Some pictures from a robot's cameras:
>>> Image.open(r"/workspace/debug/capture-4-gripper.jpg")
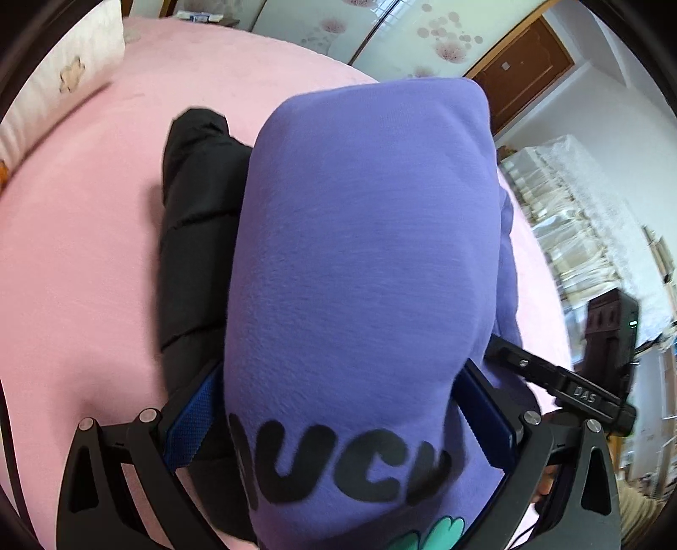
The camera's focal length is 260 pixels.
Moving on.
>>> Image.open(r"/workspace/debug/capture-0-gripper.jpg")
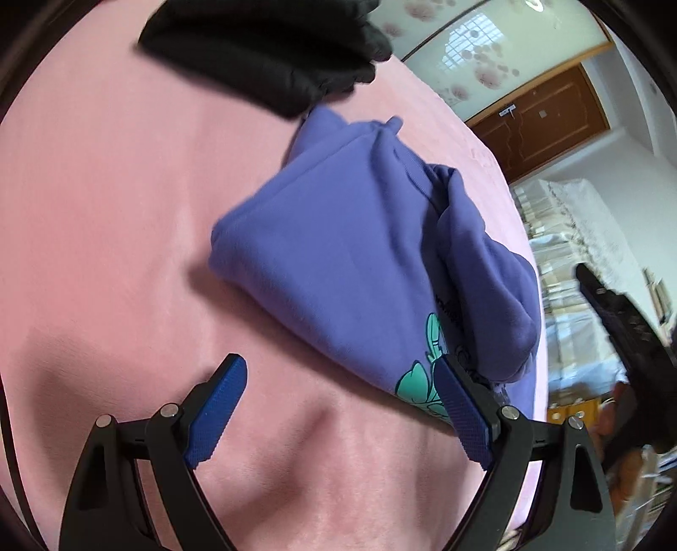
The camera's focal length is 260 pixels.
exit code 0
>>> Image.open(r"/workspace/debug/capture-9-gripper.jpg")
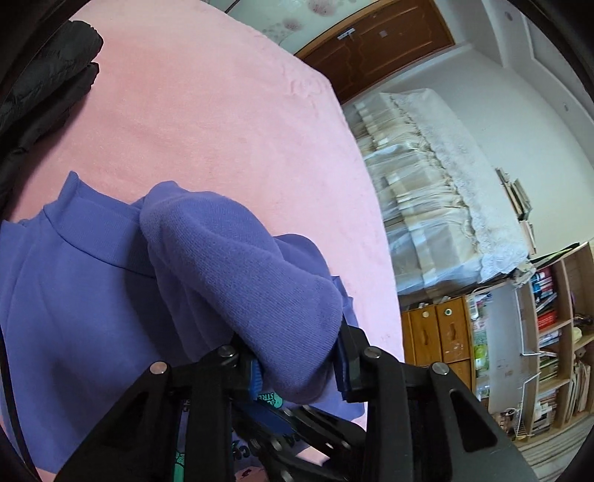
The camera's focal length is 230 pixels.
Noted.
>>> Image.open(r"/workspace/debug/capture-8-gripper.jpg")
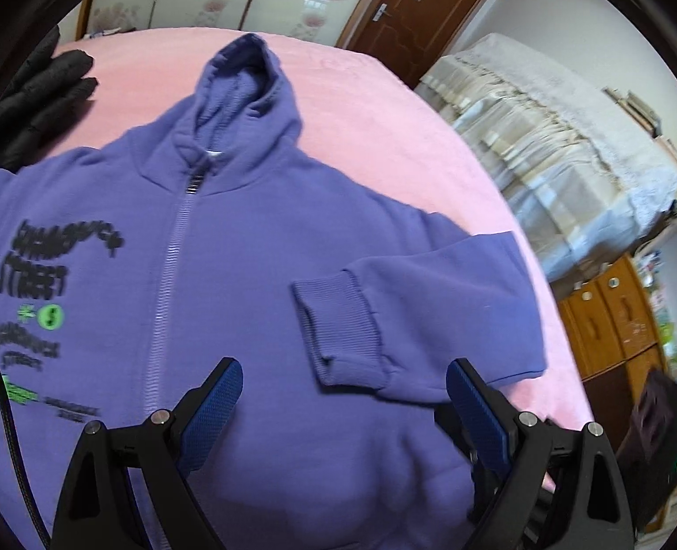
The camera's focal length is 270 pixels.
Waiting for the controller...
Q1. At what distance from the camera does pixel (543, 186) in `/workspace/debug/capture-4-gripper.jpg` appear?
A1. About 1170 millimeters from the camera.

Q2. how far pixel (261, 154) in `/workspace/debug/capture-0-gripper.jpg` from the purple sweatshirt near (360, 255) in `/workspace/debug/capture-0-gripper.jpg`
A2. approx 112 millimeters

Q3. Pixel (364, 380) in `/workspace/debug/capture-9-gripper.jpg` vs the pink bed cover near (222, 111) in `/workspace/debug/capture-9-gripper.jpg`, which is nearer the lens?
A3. Pixel (364, 380) in `/workspace/debug/capture-9-gripper.jpg` is nearer the lens.

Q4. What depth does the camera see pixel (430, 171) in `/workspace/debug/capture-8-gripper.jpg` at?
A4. Looks like 405 millimeters.

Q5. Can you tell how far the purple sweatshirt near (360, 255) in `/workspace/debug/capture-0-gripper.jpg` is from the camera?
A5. The camera is 162 millimeters from the purple sweatshirt near (360, 255) in `/workspace/debug/capture-0-gripper.jpg`.

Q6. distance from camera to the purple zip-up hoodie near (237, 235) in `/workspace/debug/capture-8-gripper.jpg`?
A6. Roughly 202 millimeters from the viewpoint.

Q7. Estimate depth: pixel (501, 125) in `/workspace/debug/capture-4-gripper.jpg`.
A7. About 2031 millimeters from the camera.

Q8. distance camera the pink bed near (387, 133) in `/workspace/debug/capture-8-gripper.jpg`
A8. 432 millimeters from the camera.

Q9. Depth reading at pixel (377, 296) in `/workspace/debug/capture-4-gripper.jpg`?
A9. That's 89 millimeters.

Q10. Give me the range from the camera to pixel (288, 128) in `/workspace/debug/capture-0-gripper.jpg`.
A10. It's roughly 208 millimeters from the lens.

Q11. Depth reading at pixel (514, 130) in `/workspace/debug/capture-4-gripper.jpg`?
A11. I'd estimate 1860 millimeters.

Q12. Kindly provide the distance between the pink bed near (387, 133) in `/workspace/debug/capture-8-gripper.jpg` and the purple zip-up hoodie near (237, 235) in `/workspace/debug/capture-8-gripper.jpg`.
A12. Best guess: 357 millimeters.

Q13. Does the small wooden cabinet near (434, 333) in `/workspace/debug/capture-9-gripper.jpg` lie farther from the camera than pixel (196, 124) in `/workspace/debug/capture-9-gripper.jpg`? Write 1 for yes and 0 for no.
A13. 1

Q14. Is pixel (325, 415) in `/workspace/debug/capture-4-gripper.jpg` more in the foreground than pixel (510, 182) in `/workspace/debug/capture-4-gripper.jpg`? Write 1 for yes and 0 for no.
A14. 1

